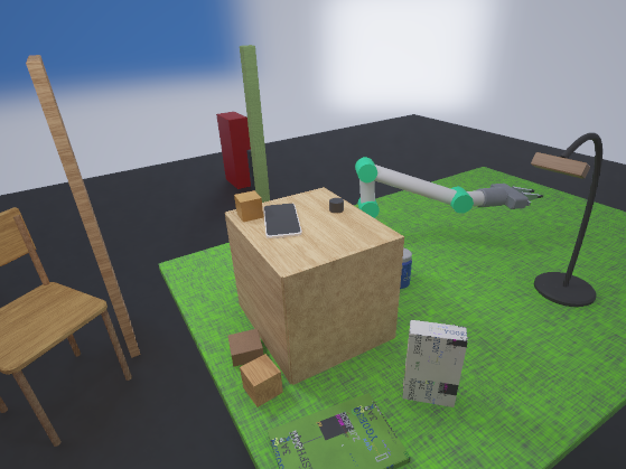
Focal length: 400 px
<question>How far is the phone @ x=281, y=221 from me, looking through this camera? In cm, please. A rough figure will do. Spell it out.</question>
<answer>Eighty-nine centimetres.</answer>
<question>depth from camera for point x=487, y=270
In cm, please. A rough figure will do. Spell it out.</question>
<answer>One hundred nineteen centimetres.</answer>
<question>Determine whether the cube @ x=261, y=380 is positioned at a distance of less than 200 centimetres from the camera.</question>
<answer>Yes.</answer>
